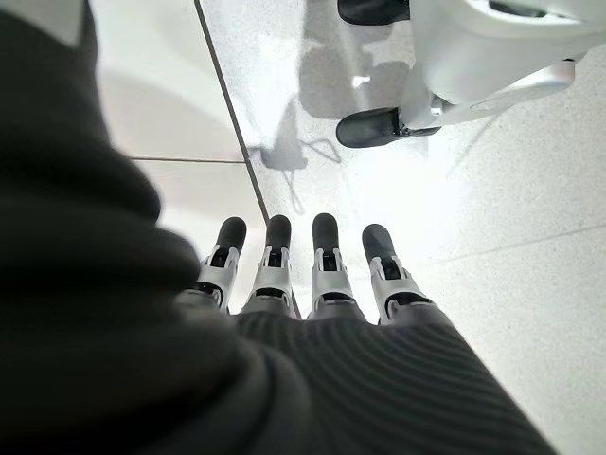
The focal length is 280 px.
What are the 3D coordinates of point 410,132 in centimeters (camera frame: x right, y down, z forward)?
(22.7, -16.5, 47.8)

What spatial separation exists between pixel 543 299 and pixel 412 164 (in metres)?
0.332

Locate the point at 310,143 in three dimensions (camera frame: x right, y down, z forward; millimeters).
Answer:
(63, -166, 544)

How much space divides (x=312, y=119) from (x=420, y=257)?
1.088ft

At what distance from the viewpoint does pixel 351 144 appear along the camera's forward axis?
1.681 feet

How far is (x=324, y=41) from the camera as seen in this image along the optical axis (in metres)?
0.510

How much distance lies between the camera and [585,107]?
17.03 inches

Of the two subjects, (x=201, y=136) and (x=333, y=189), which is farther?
(x=333, y=189)

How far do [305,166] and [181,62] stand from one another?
0.887ft

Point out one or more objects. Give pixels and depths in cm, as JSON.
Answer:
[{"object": "pale floor", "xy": [492, 255], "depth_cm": 50.0}]

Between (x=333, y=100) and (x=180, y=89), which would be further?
(x=333, y=100)

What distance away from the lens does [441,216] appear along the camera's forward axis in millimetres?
511

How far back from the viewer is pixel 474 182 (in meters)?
0.491

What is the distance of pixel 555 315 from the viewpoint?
1.601 feet

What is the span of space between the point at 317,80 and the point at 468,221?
376 millimetres

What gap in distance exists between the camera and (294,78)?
53.2cm

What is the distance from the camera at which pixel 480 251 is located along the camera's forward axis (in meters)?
0.504
